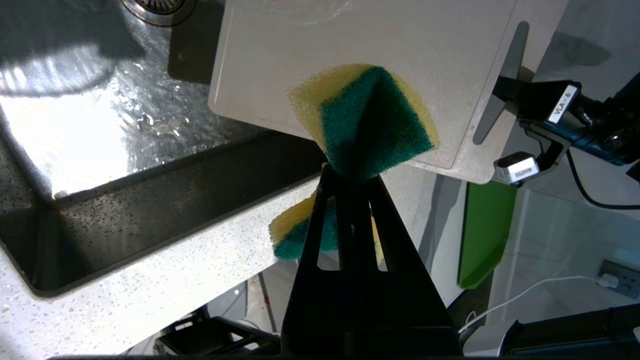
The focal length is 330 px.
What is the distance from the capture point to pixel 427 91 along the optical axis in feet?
1.274

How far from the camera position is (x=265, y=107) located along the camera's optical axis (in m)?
0.375

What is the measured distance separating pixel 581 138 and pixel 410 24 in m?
0.246

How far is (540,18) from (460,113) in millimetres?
145

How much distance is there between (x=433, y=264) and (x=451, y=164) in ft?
1.420

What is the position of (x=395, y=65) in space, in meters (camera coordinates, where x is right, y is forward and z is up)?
(0.085, 0.376, 0.137)

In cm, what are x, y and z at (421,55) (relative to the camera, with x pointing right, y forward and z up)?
(11.7, 37.7, 15.0)

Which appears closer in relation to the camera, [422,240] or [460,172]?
[460,172]

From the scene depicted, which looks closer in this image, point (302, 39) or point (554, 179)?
point (302, 39)

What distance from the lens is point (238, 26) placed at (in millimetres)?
355

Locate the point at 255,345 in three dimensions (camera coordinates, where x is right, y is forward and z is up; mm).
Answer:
(-158, 774, -386)

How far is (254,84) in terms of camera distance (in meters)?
0.370

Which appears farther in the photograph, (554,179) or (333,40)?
(554,179)

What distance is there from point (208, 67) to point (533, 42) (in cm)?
47.5

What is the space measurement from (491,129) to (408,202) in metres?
0.248

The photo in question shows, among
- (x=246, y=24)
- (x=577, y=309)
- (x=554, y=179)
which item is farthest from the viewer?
(x=577, y=309)

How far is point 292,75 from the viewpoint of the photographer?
0.366 meters

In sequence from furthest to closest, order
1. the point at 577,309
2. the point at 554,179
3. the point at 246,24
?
the point at 577,309 → the point at 554,179 → the point at 246,24

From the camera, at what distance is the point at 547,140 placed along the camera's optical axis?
0.408 meters

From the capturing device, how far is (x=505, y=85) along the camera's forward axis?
1.313 ft

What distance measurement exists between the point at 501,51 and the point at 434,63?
0.271ft

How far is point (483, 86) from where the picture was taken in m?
0.391

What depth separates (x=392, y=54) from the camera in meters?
0.373
